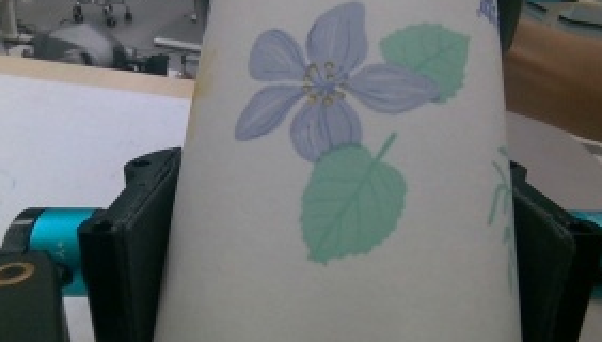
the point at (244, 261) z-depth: 0.07 metres.
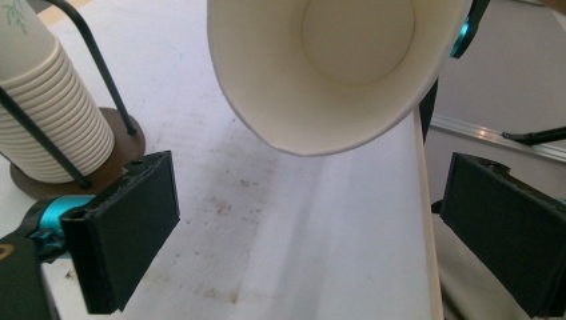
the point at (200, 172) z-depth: 0.27 metres.
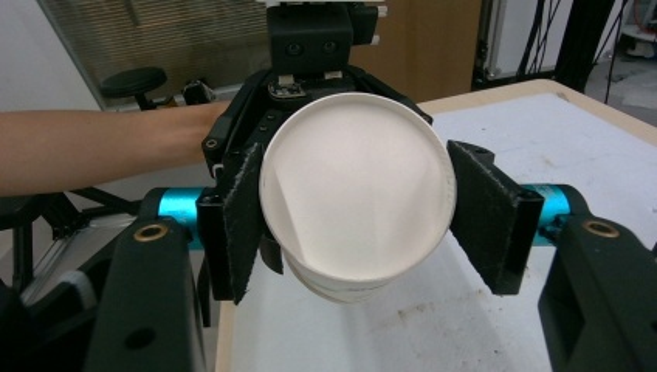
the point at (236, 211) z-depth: 0.08 metres.
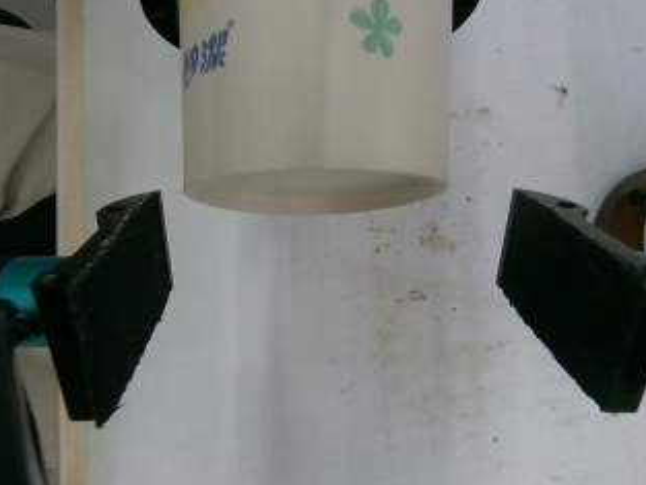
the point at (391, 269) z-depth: 0.23 metres.
